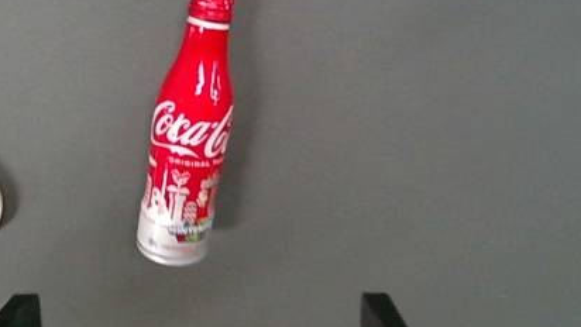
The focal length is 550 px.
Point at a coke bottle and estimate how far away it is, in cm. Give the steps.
Location: (192, 110)
Edges: (153, 120), (228, 134)
Span in pixels = sqrt((228 - 153)**2 + (134 - 120)**2) = 76 px
Real span ~ 4.8 cm
Depth = focal length * real span / span in pixels = 550 * 4.8 / 76 = 34.7 cm
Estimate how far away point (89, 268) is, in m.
0.43
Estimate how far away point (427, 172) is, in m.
0.40
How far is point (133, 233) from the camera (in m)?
0.42
